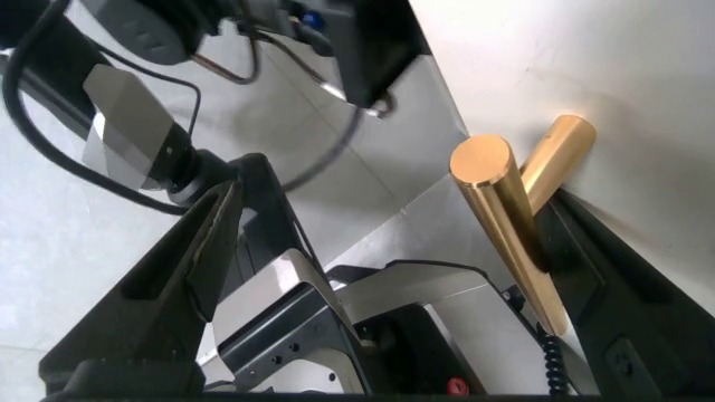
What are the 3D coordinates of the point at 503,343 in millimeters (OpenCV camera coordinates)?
(207, 200, 505)

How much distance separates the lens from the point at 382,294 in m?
0.642

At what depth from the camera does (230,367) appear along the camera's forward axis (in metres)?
0.415

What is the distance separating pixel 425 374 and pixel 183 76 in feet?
2.207

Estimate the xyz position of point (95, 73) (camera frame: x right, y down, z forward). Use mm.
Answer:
(-245, -121, 338)

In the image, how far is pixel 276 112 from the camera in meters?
0.787

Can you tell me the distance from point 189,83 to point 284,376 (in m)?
0.575

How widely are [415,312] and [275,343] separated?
10.14 inches

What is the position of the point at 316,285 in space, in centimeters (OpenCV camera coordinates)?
(-4.4, 9.6, 41.3)

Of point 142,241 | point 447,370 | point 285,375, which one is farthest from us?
point 142,241

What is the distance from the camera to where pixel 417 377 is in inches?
21.60

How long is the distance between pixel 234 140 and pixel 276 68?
18.6cm

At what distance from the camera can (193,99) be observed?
718mm

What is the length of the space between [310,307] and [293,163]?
52.9cm

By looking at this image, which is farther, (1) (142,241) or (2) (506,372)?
(1) (142,241)

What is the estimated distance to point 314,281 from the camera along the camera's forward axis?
0.415m

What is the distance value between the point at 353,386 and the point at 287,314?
111mm

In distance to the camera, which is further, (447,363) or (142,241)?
(142,241)

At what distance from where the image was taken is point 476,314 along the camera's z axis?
53.7 centimetres

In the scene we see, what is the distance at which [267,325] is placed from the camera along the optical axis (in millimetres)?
413

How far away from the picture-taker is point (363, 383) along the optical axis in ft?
1.172

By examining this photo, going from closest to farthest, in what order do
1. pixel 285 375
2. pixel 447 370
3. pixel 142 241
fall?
pixel 285 375, pixel 447 370, pixel 142 241
